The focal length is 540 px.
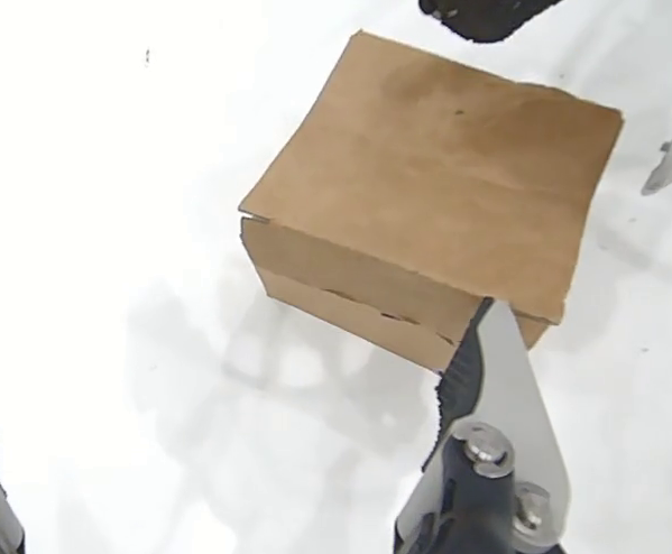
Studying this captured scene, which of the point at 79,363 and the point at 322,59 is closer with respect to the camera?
the point at 79,363

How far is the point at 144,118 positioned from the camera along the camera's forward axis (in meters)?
0.259

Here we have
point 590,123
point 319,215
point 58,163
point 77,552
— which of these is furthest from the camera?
point 58,163

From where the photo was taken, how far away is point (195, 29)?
27.1cm

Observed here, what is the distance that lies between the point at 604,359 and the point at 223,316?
15.2 cm

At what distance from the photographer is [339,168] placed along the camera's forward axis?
0.154 metres

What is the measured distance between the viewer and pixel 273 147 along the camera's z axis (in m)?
0.256

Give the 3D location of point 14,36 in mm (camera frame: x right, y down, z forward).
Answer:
(-178, -138, 269)

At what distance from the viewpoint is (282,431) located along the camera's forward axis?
0.743 ft

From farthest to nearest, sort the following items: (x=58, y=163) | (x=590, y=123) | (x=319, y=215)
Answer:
(x=58, y=163)
(x=590, y=123)
(x=319, y=215)

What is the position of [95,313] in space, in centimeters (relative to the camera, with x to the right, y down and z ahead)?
(-11.0, 1.7, 23.5)

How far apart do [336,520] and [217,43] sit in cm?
23.0

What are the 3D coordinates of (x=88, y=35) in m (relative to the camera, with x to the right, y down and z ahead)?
(-0.132, -0.133, 0.270)

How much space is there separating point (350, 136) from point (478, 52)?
13.7 centimetres

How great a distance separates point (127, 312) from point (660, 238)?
22.5 cm

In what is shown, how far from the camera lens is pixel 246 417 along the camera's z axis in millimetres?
227

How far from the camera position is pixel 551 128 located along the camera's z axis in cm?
16.5

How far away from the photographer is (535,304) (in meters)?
0.133

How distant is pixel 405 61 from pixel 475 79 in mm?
21

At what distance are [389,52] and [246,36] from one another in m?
0.124

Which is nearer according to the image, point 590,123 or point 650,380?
point 590,123

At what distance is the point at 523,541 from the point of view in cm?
8.5

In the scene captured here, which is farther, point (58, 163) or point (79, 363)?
point (58, 163)
